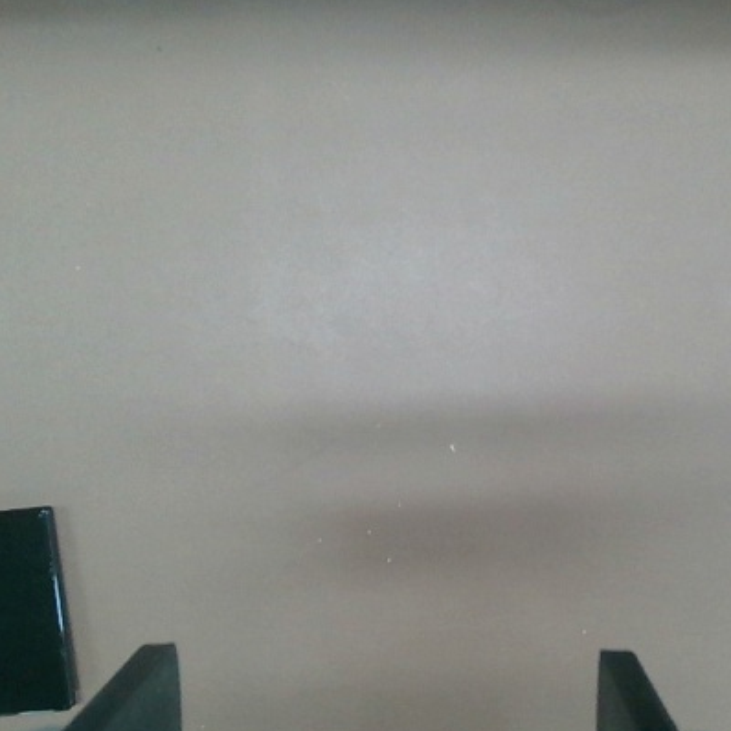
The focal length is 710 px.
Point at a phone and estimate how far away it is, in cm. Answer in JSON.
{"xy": [8, 550], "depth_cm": 53.3}
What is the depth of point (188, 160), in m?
0.518
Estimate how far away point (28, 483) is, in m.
0.534
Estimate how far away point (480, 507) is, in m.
0.544
